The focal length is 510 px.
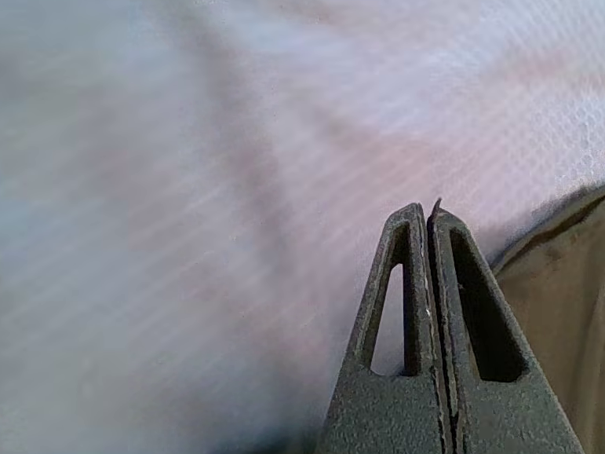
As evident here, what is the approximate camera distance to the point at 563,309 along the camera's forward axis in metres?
0.231

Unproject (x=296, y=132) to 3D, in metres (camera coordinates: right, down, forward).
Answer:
(-0.001, -0.031, 0.170)

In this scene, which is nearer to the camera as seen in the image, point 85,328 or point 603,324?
point 85,328

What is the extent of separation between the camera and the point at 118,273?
0.154 meters

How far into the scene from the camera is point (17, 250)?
14.4 cm

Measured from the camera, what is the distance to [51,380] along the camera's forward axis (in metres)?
0.149

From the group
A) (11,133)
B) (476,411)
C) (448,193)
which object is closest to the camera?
(476,411)

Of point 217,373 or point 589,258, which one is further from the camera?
point 589,258

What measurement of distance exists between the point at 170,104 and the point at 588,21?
205mm

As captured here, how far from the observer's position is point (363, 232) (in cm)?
18.5

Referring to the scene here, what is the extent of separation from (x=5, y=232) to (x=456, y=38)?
0.165m

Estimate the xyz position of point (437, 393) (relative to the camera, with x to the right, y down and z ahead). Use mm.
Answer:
(20, 25, 74)

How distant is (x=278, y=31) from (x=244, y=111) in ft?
0.091

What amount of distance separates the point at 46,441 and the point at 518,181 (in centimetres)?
19.5

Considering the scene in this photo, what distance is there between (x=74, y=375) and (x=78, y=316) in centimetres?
1.7

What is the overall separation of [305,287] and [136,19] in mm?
94

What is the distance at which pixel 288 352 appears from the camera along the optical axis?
175 mm

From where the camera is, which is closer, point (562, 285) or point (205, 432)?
point (205, 432)

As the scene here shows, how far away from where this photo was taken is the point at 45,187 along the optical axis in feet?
0.472

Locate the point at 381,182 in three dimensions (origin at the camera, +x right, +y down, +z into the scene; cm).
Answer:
(2.9, -1.6, 18.6)

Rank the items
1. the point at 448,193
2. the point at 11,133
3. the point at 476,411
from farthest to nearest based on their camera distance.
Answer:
1. the point at 448,193
2. the point at 11,133
3. the point at 476,411

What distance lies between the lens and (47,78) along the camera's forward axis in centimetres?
13.8

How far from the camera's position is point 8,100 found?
0.444 ft
